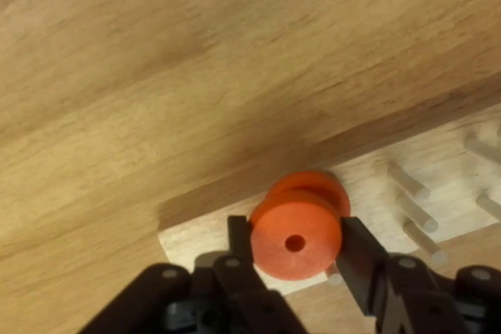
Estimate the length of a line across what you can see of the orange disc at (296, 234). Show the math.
Physical size: about 3.5 cm
Edge pixels: (296, 189), (296, 279)
Apparent size = 279 - 189 = 90 px
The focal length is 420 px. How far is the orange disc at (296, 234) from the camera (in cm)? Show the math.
Depth = focal length * physical size / apparent size = 420 * 3.5 / 90 = 16.3 cm
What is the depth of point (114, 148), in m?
0.187
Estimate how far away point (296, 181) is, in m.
0.172
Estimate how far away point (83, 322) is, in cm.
22.0
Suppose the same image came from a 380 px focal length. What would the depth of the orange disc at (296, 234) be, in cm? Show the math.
Depth = focal length * physical size / apparent size = 380 * 3.5 / 90 = 14.8 cm
